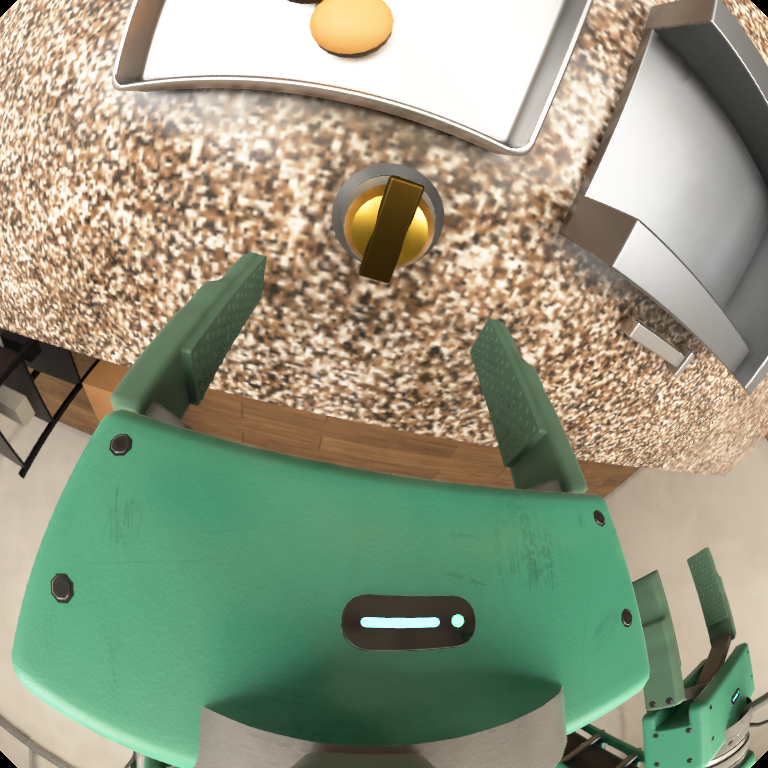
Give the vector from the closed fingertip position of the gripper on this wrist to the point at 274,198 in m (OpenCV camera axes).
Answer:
(-0.058, -0.068, 0.009)

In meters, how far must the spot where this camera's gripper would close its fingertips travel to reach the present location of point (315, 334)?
0.084

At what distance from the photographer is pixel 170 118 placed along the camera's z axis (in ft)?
0.354

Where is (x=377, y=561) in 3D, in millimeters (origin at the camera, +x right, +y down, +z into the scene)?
(-1, 25, 40)

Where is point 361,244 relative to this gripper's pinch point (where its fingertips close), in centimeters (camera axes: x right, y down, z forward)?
(-0.7, -2.7, -0.7)

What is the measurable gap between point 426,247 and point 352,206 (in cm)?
3.9

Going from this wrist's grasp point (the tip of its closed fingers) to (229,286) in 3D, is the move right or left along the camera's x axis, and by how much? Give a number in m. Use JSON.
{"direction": "left", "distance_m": 0.050}

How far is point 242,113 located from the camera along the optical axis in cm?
11.5

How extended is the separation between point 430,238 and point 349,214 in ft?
0.127

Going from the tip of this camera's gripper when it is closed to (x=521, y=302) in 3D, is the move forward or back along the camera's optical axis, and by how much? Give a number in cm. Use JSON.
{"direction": "forward", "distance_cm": 5.6}

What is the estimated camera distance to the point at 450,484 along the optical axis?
54mm

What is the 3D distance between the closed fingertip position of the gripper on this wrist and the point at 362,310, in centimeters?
6.2

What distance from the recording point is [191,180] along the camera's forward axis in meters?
0.137

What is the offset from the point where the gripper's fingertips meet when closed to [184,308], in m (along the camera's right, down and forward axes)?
(-0.058, 0.013, -0.058)

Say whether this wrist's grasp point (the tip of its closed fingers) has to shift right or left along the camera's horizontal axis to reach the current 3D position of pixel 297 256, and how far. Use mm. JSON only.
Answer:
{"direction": "left", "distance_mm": 48}

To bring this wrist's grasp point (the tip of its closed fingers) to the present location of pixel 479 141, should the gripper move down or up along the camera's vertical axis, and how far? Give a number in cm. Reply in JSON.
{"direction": "up", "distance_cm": 7.6}

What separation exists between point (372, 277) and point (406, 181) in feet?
0.156

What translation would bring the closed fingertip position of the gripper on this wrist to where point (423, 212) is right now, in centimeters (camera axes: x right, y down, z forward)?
(2.1, -3.9, -1.6)

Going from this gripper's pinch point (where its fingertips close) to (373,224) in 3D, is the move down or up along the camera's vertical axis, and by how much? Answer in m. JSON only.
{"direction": "up", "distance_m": 0.033}

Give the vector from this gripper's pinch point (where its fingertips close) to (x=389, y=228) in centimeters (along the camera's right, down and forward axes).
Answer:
(0.6, -3.2, -1.4)
